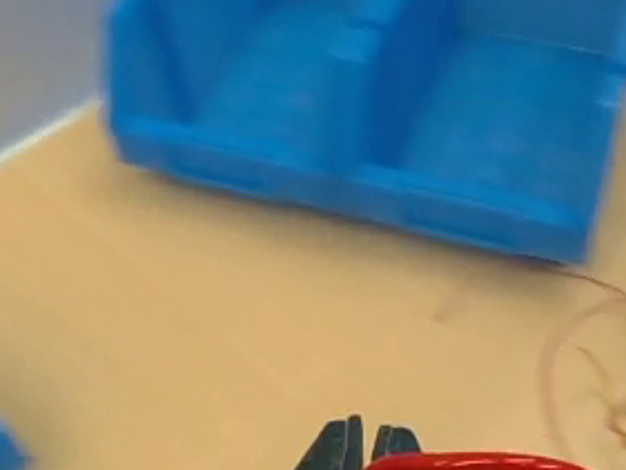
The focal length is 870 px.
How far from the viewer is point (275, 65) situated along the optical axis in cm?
67.0

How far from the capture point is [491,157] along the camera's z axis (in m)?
0.585

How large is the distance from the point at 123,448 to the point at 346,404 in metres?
0.122

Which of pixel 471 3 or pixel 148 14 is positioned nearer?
pixel 148 14

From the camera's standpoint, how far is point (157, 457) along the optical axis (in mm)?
463

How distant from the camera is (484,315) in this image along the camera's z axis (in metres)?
0.503

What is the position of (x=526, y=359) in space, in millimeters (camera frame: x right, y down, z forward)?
(121, 70, 479)

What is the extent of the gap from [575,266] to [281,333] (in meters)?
0.182

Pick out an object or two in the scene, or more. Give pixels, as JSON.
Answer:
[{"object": "red strand", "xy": [488, 457]}]

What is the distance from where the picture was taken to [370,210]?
525mm

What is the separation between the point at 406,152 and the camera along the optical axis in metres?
0.594

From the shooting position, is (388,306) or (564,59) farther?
(564,59)

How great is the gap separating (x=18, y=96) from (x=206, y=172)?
16.3cm

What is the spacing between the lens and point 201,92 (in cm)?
64.0

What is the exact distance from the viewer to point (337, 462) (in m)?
0.117

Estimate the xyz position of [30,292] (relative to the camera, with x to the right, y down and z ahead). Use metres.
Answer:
(-0.171, 0.037, 0.550)

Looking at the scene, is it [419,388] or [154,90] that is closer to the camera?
[419,388]
